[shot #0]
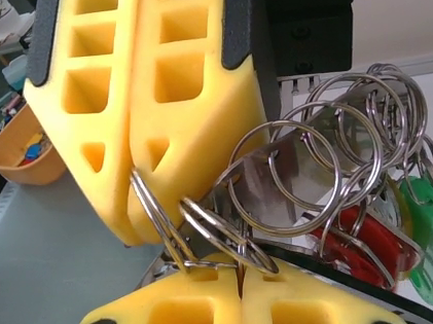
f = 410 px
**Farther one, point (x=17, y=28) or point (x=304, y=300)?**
I'd go with point (x=17, y=28).

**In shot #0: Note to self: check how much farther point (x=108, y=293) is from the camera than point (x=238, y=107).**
By about 47.1 cm.

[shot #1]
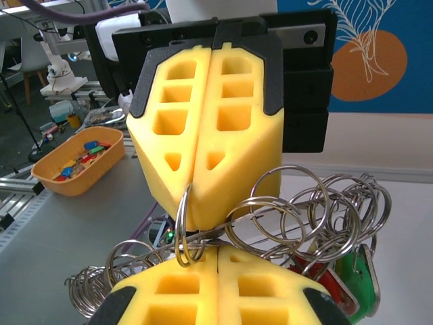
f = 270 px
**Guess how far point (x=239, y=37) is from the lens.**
It's roughly 9.9 cm from the lens.

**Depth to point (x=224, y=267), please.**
I'd say 7.3 cm.

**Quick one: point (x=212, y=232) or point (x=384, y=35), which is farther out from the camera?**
The farther one is point (x=384, y=35).

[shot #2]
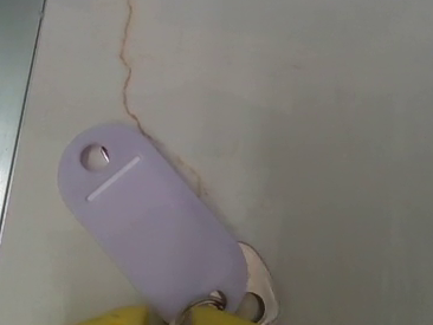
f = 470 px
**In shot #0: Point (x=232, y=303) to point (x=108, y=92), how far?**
I'd say 4.9 cm.

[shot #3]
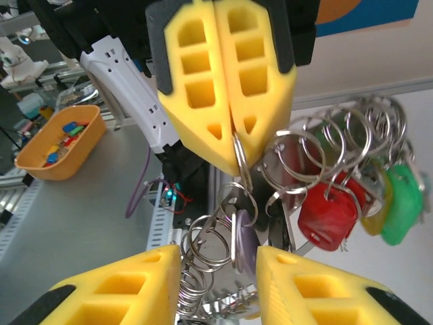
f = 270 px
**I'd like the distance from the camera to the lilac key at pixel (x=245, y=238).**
Depth: 10.4 cm.

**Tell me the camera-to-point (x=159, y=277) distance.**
It's roughly 6.8 cm from the lens.

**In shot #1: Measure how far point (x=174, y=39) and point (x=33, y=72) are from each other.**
I get 360.6 cm.

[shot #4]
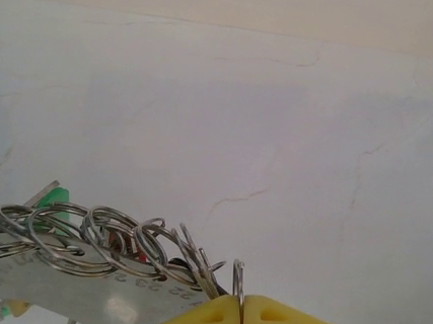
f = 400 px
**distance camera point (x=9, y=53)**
Around 44.4 cm.

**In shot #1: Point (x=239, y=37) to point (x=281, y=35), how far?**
Around 2.8 cm.

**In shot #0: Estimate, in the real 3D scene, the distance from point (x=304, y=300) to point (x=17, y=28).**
The distance is about 135.9 cm.

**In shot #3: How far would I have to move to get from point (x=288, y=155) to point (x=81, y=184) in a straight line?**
My estimate is 66.0 cm.

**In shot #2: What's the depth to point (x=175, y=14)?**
About 11.2 cm.

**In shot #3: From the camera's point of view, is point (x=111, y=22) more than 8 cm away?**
Yes

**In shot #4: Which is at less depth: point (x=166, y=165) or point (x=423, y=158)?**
Point (x=166, y=165) is closer.

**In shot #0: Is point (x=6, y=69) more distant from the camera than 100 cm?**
Yes

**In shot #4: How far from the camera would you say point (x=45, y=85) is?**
About 43.7 cm.

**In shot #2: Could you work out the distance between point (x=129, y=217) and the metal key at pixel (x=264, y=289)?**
About 3.3 cm, straight-line.

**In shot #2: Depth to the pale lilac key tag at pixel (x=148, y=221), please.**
10.1 cm.

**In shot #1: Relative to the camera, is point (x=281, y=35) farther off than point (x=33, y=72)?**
No

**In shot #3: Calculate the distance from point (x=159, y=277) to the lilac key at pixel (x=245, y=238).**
Best guess: 4.4 cm.

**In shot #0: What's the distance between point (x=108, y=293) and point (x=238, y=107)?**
Best guess: 52.5 cm.

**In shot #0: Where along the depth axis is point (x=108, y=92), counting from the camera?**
Estimated at 8.7 cm.

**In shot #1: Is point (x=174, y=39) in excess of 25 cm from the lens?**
No

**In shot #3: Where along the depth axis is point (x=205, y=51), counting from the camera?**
I'd estimate 9.5 cm.

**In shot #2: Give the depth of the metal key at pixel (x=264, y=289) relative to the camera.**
10.3 cm or so.

